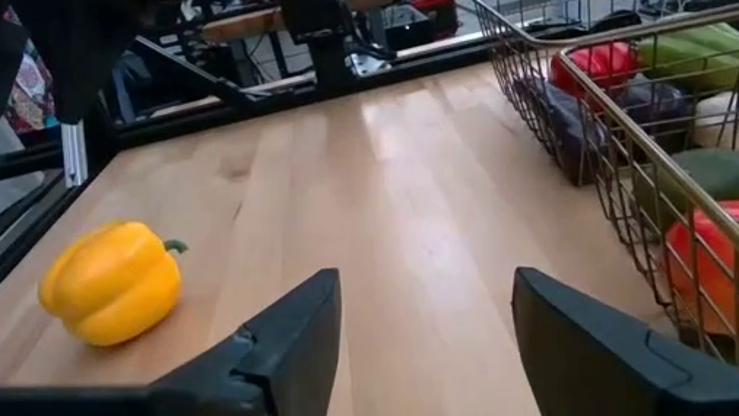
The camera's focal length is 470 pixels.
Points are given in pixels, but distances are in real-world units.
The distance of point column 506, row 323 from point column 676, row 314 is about 3 inches.
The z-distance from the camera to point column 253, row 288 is 13 inches.
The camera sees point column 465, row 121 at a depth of 20 inches.
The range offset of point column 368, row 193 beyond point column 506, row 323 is 6 inches.
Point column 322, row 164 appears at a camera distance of 19 inches.
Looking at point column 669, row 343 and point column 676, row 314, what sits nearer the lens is point column 669, row 343.
